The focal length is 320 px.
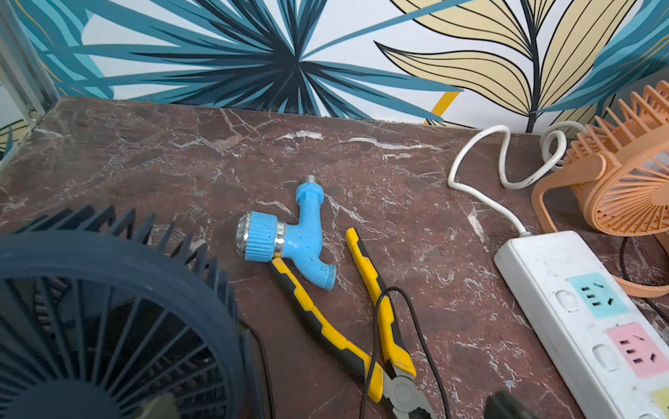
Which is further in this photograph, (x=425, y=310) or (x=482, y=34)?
(x=482, y=34)

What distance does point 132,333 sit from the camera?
0.386 ft

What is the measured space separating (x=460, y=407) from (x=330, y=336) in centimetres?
10.3

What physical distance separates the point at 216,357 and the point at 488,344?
0.720 ft

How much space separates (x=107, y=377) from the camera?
117 mm

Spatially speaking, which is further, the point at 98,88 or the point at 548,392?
the point at 98,88

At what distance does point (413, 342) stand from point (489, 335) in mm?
66

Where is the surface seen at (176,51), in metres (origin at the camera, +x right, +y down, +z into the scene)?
(-0.187, -0.174, 0.384)

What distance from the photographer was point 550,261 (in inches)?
10.90

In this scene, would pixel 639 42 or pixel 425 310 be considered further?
pixel 639 42

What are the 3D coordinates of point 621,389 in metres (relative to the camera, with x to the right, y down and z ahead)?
(0.195, 0.115, 0.217)

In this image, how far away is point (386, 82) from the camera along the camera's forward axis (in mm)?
428

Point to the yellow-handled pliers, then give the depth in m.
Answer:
[391, 342], 0.229 m

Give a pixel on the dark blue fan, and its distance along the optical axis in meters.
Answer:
(46, 358), 0.113 meters

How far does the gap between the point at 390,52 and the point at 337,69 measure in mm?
68

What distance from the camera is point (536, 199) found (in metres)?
0.361

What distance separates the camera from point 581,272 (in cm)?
27.5

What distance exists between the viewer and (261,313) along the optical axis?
247mm

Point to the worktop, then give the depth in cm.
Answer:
[179,170], 33.0 cm

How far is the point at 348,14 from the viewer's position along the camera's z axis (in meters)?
0.370
